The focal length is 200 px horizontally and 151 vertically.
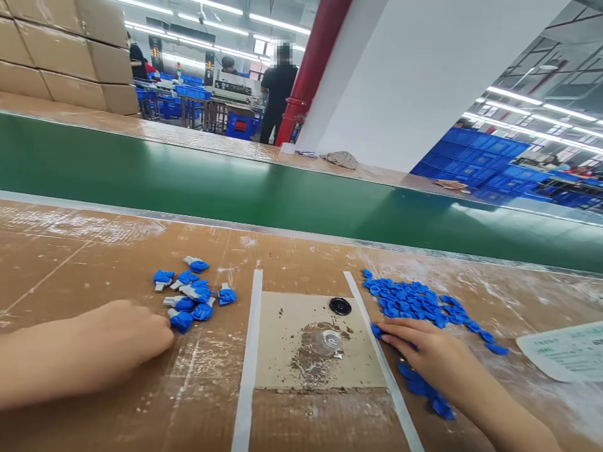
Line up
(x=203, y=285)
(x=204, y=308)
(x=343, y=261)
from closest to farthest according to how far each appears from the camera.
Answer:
(x=204, y=308) < (x=203, y=285) < (x=343, y=261)

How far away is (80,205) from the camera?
0.346m

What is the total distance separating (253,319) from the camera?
0.268 meters

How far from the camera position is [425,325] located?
11.22 inches

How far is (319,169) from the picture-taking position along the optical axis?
3.596 ft

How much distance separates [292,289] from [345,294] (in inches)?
3.78

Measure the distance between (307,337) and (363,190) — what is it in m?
1.340

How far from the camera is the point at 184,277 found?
26.4cm

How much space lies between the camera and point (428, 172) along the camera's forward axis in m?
2.020

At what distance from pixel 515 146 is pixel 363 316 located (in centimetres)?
213.8

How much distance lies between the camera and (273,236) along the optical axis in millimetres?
438

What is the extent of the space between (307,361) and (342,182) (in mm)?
1431

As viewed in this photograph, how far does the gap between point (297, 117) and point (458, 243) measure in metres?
1.841

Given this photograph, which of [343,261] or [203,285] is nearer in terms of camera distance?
[203,285]

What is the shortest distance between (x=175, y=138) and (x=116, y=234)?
0.823 metres

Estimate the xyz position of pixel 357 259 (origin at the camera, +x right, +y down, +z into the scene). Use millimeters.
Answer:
(117, 98, 461)

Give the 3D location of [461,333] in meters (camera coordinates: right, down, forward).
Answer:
(0.265, 0.243, 0.383)

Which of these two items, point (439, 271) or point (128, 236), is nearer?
point (128, 236)

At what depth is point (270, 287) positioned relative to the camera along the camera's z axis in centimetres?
32.2

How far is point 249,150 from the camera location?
3.252 ft

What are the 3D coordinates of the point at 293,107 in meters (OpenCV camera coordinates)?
(-0.075, -1.223, 1.608)

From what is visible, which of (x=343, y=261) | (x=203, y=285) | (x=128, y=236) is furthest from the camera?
(x=343, y=261)
